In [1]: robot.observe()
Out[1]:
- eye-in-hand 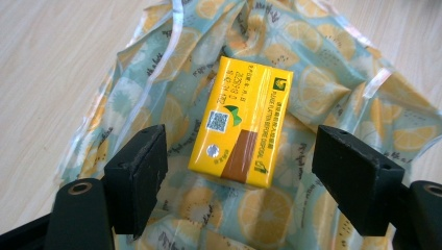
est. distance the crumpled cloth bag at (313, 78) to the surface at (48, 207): 263 millimeters
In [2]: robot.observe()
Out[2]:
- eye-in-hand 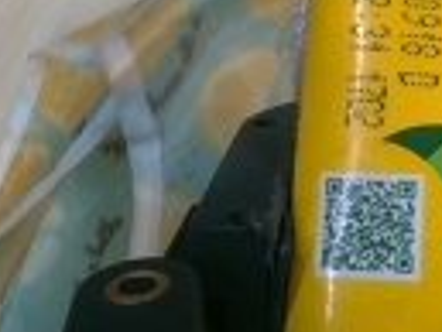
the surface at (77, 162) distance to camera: 221 millimeters
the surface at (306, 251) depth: 77 millimeters
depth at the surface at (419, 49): 77 millimeters
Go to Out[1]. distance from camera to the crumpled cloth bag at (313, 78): 184 millimeters
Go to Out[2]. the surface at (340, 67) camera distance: 79 millimeters
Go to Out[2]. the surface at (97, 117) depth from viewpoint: 221 millimeters
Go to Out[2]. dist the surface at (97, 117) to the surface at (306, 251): 151 millimeters
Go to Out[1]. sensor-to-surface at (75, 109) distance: 235 millimeters
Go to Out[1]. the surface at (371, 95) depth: 176 millimeters
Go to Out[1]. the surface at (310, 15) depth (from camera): 204 millimeters
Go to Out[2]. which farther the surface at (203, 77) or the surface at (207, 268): The surface at (203, 77)
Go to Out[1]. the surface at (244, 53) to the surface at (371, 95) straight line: 106 millimeters
